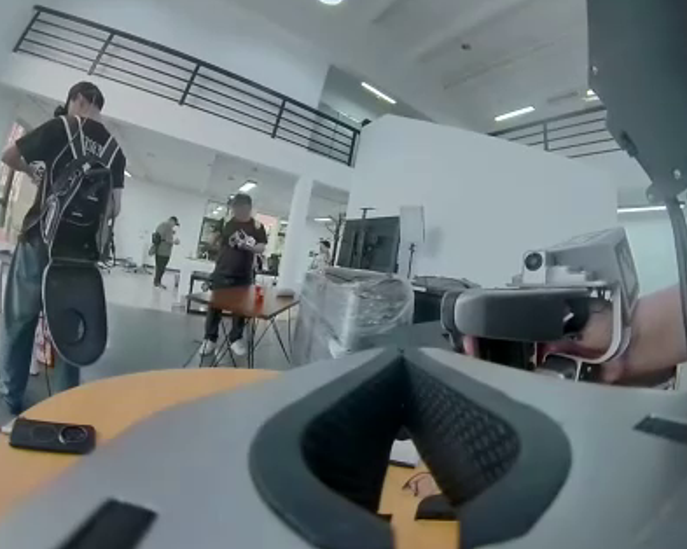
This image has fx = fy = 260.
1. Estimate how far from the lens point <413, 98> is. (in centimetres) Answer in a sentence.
In this image, the depth of point <413, 98> is roughly 624.7 cm.
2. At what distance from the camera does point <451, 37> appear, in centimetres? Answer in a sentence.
Along the camera's viewing axis, point <451, 37> is 463.4 cm out.
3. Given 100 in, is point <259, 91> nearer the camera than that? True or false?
false
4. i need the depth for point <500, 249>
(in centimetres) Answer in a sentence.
The estimated depth of point <500, 249> from the camera is 281.8 cm.
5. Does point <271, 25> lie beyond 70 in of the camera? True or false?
true
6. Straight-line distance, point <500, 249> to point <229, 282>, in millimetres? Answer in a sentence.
From point <500, 249> to point <229, 282> it is 3320 mm.
